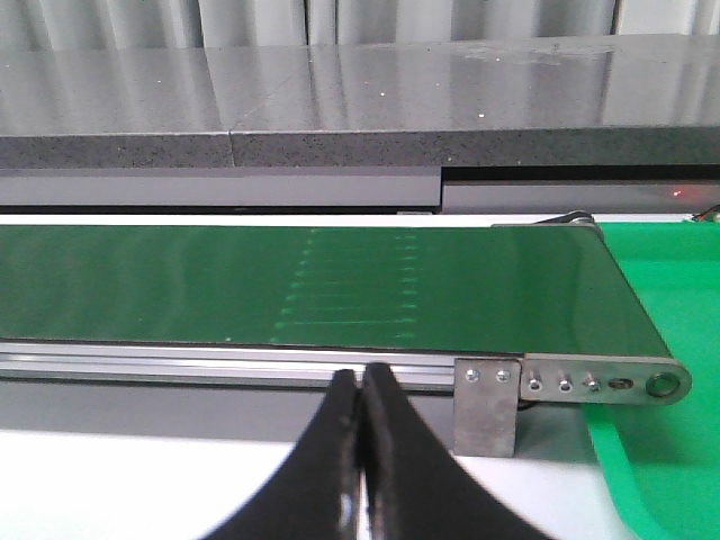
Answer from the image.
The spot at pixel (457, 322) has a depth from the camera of 31.4cm.
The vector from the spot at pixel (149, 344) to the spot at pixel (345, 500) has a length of 26.8cm.
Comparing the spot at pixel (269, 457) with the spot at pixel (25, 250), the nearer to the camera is the spot at pixel (269, 457).
